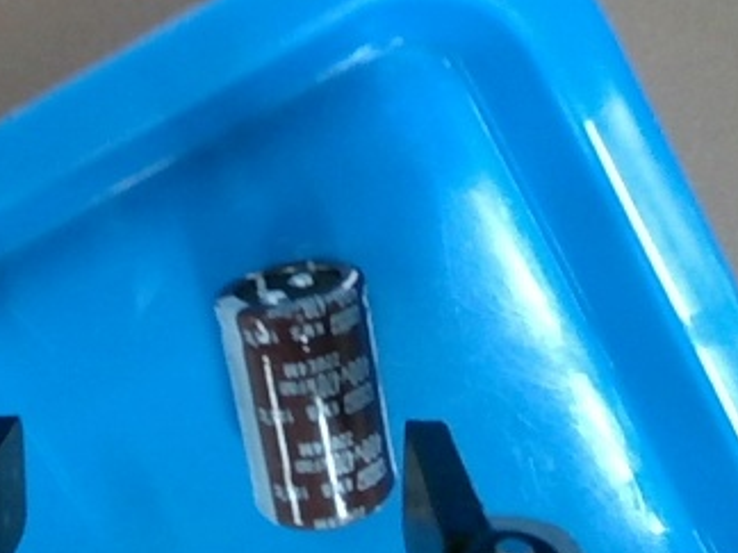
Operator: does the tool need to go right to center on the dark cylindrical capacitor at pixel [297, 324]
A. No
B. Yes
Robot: B
